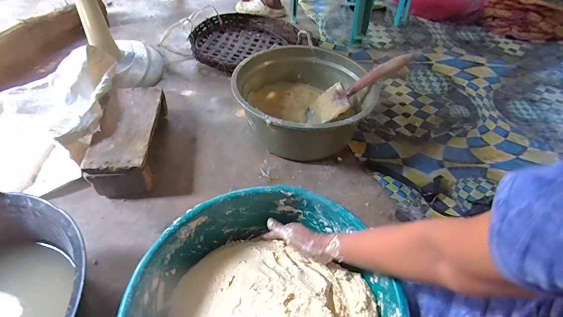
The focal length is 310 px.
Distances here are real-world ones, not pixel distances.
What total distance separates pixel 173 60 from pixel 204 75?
0.180m

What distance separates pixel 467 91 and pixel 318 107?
62.6 cm

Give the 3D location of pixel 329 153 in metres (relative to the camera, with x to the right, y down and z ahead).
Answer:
(0.150, -0.015, 0.963)

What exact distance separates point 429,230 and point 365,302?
222 mm

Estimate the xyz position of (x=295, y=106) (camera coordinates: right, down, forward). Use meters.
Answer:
(0.049, -0.177, 1.072)

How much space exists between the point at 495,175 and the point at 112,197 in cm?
107.3

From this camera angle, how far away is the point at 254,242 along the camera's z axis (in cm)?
66.3

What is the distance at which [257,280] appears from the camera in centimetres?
58.3

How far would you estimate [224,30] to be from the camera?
1.454 meters

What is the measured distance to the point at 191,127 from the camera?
105.6 cm

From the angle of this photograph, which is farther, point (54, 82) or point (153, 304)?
point (54, 82)

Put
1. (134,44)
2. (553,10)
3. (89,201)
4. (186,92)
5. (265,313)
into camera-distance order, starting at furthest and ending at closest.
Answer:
(553,10), (134,44), (186,92), (89,201), (265,313)

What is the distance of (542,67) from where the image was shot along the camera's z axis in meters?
1.291

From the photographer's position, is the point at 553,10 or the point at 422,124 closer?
the point at 422,124

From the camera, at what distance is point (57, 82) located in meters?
1.117

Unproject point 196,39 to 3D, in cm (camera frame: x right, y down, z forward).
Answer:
(-36.2, -50.6, 133.1)

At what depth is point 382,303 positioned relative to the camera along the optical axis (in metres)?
0.535

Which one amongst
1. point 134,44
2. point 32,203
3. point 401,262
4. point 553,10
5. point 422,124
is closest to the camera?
point 401,262

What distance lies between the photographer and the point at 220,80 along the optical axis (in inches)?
49.99

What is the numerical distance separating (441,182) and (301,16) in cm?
116.1

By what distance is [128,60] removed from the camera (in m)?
1.229

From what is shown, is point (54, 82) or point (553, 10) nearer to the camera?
point (54, 82)

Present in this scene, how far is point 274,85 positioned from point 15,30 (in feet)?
3.422
